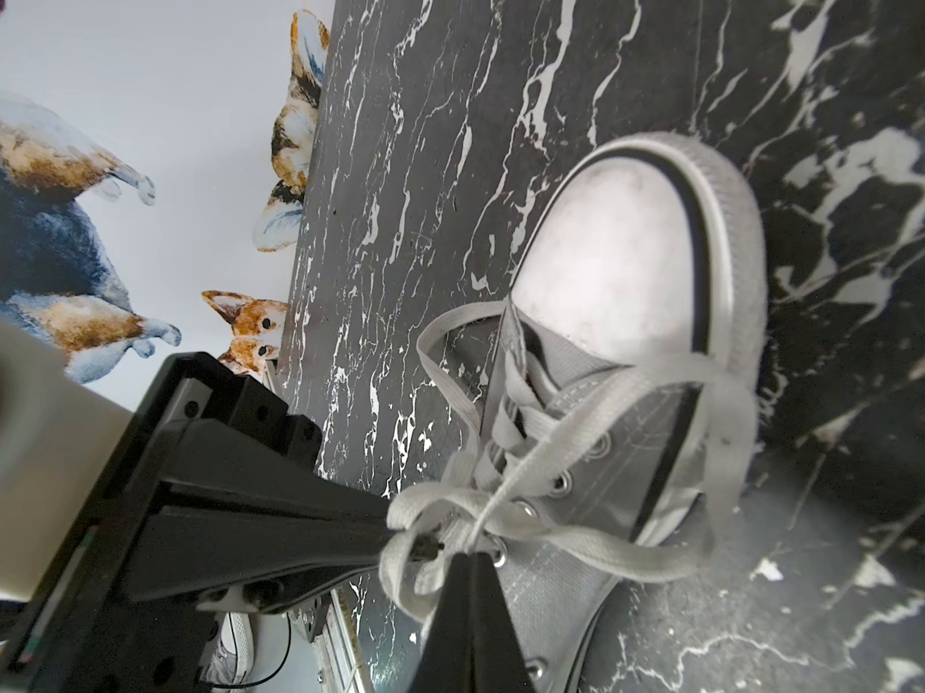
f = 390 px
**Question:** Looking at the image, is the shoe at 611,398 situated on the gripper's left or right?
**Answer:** right

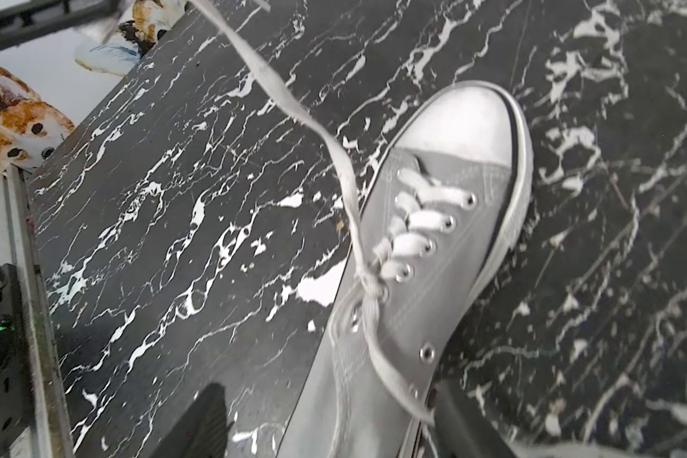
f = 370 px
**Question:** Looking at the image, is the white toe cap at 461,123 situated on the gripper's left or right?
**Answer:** right

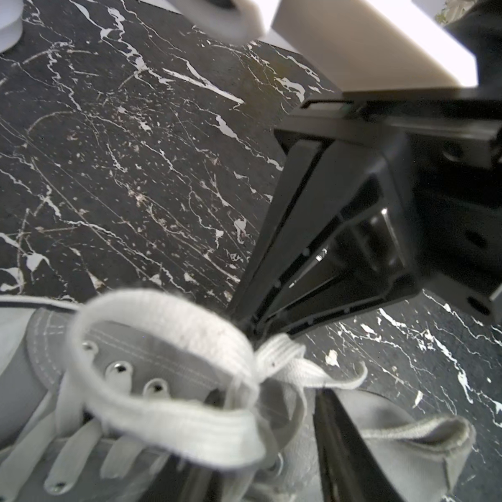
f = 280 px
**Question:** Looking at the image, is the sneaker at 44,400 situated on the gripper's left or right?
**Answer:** left

